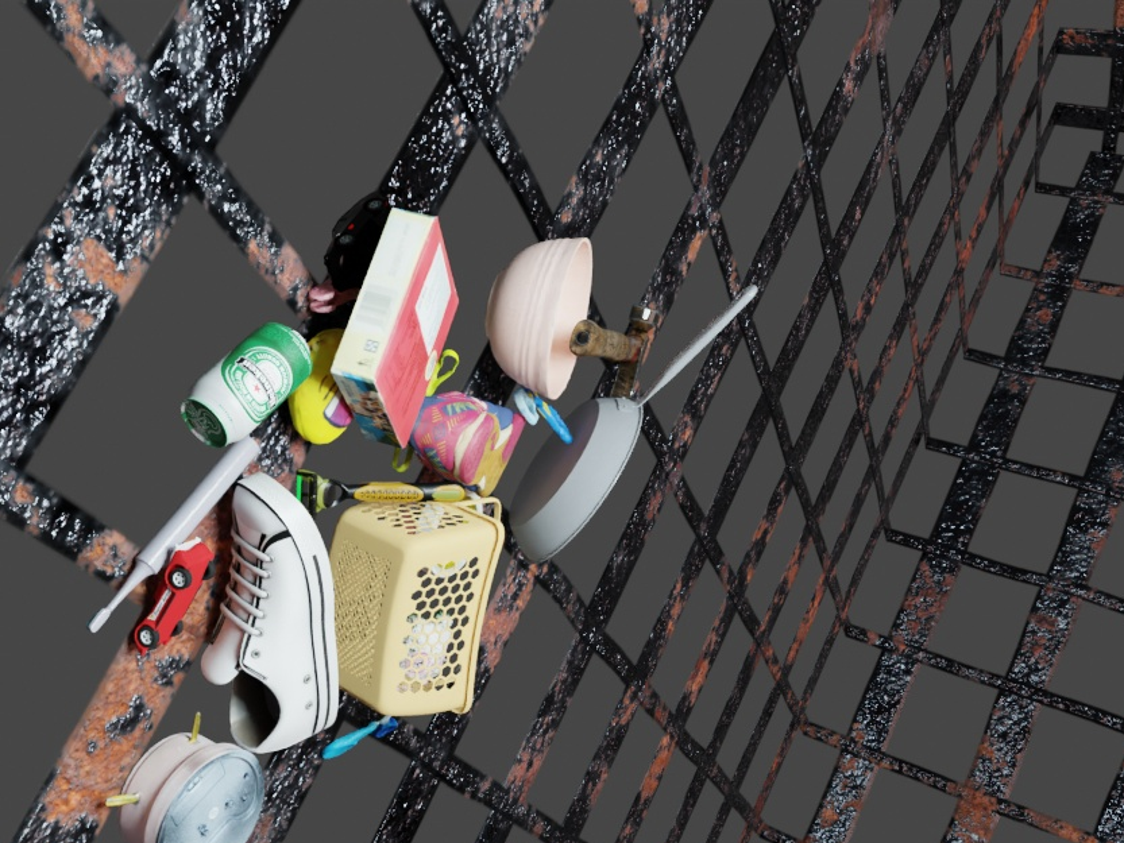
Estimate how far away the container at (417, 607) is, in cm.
111.3
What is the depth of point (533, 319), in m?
1.125
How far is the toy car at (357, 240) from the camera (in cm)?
96.2
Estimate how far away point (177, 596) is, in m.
0.898
